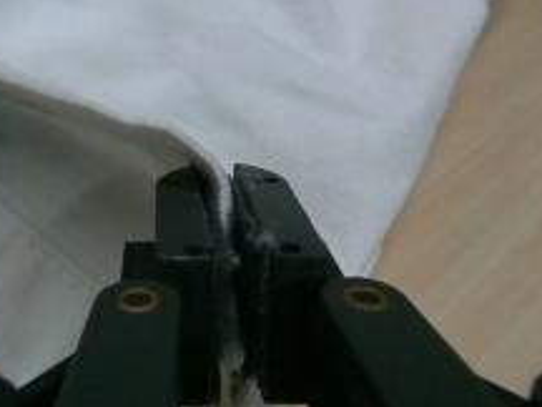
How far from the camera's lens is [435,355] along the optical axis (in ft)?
0.212

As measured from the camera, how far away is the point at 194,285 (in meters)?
0.078

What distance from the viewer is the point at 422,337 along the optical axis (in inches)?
2.67

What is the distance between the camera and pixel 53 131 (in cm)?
13.2

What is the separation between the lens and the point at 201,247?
80 mm

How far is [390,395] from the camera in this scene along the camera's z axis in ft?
0.190

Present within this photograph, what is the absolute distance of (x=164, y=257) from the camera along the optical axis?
7.6 cm

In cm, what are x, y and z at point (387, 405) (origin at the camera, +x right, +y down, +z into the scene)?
(1.1, 2.0, 5.7)

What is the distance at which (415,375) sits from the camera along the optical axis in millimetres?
61

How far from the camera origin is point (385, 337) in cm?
6.7
